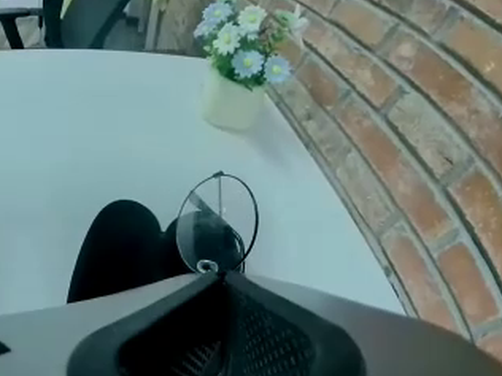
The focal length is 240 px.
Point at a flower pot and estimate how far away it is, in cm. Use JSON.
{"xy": [229, 105], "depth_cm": 34.9}
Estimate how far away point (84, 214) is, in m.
0.221
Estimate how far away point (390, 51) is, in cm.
27.2
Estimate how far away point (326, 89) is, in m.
0.378
